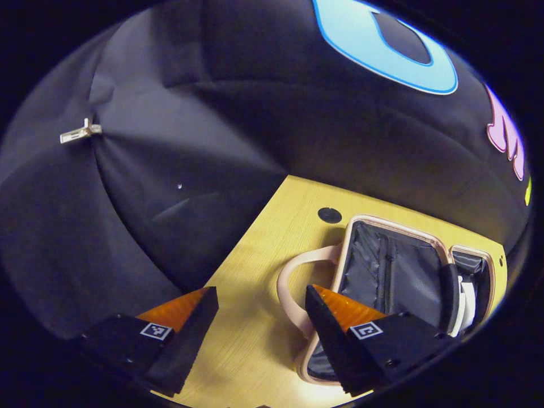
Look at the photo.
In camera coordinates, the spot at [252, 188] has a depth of 21.5 inches.
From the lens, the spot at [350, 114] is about 11.5 inches away.
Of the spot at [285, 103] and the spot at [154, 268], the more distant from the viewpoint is the spot at [154, 268].
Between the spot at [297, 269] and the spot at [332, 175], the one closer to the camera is the spot at [297, 269].
